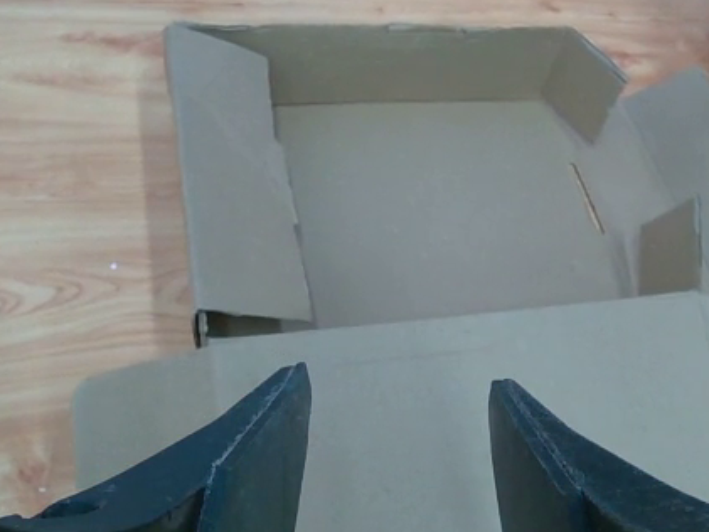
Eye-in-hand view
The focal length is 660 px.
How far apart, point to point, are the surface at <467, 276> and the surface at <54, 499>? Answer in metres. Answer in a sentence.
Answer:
distance from the surface at <467, 276> to the surface at <54, 499> is roughly 0.242 m
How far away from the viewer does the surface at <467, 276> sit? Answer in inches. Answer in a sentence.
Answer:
Relative to the camera, the surface at <467, 276> sits at a depth of 15.3 in.
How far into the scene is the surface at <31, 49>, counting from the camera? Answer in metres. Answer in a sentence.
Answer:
The distance between the lens and the surface at <31, 49> is 0.434 m.
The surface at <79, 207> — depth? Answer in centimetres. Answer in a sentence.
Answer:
In this image, the depth of the surface at <79, 207> is roughly 37.7 cm.
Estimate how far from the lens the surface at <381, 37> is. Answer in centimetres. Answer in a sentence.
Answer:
The surface at <381, 37> sits 41.6 cm from the camera.
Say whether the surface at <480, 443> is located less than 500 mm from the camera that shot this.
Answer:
Yes
